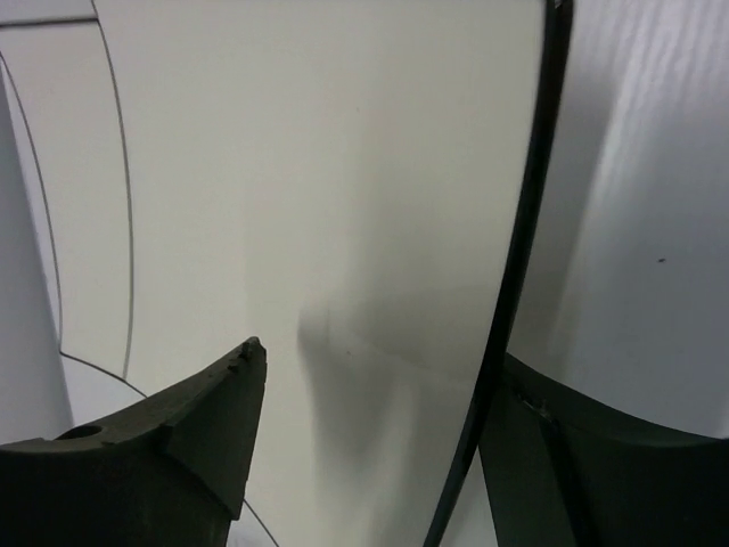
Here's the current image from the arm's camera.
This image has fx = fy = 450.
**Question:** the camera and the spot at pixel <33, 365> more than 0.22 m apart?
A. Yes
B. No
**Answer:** A

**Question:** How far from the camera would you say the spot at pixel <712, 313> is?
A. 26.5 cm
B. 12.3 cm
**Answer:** B

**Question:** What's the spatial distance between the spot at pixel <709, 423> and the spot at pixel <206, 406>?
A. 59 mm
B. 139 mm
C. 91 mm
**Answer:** B

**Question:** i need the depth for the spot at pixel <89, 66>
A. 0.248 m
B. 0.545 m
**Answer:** A

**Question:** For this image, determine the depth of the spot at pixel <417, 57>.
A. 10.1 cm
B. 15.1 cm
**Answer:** B

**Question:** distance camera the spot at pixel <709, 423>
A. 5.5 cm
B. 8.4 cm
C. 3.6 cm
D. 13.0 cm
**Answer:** D

